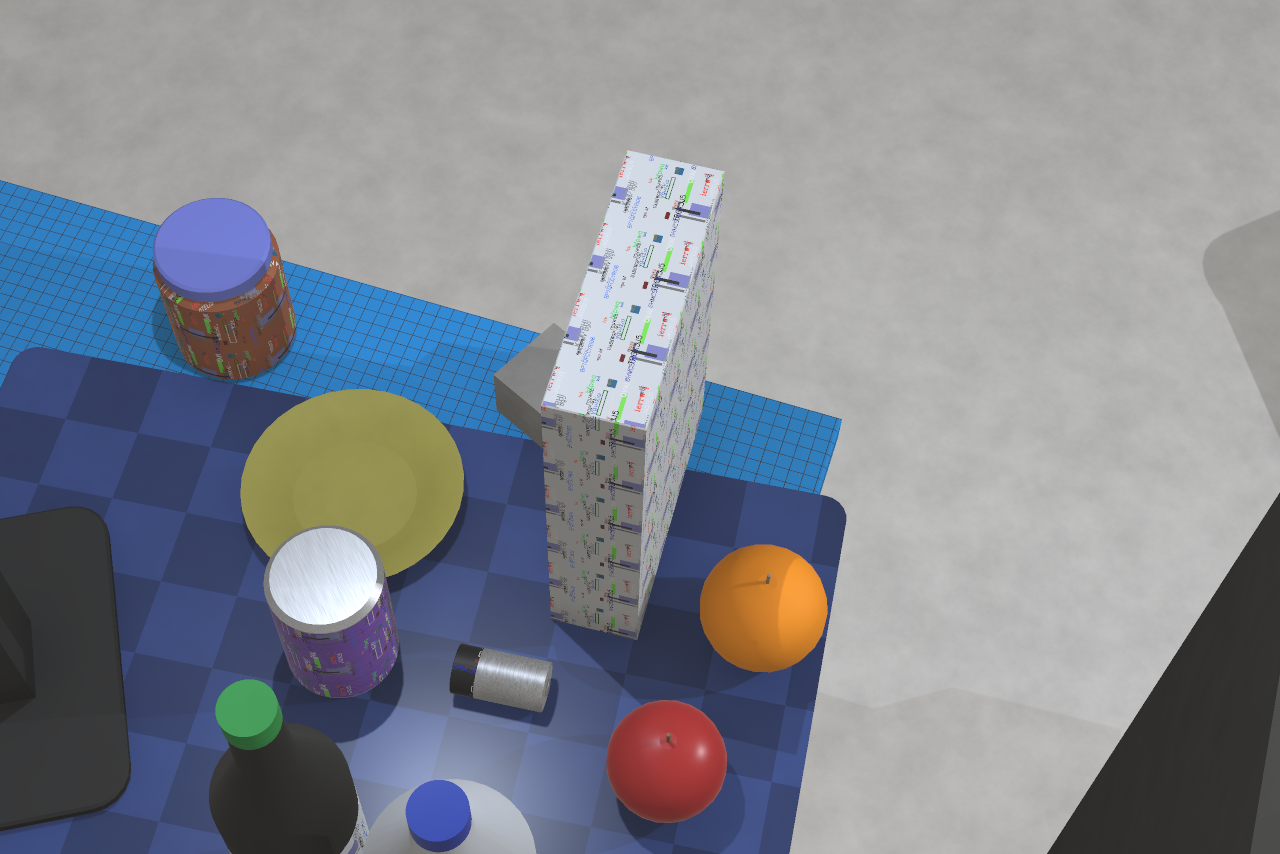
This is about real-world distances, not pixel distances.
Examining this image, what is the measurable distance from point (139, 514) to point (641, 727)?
39.4cm

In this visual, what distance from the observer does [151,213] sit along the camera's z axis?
2432mm

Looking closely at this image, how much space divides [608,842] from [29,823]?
0.363 metres

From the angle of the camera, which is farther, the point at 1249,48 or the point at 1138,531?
the point at 1249,48

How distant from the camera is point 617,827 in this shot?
121.4 centimetres

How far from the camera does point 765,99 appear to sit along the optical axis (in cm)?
254.6

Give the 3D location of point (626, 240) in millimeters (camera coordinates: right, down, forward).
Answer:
(-8, -107, 1103)

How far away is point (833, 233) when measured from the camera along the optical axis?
2.437 meters

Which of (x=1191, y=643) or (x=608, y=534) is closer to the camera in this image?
(x=608, y=534)

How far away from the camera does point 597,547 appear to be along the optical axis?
3.860 ft

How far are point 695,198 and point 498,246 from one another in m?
1.317

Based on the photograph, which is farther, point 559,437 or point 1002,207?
point 1002,207

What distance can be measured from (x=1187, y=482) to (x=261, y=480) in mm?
1309

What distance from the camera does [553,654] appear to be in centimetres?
127.4

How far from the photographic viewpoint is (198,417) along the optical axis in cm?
136.0

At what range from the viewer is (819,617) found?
1229 millimetres

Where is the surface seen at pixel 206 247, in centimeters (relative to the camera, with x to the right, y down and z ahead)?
(-29.3, -12.1, 129.8)
